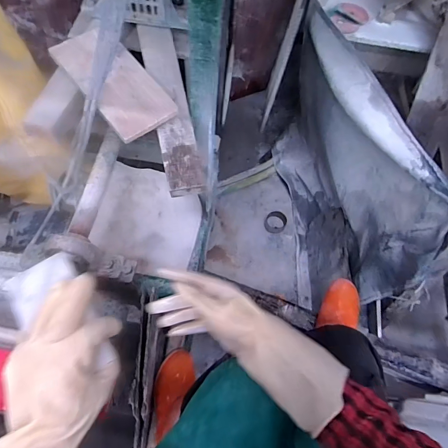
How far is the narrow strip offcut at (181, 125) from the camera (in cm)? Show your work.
Edge pixels: (151, 26), (189, 194)
Real size ≈ 33.8 cm
Size in pixels = sqrt((189 - 151)^2 + (194 - 26)^2) = 172 px
Focal length ≈ 350 px
Depth = focal length * real size / size in pixels = 350 * 33.8 / 172 = 68.8 cm
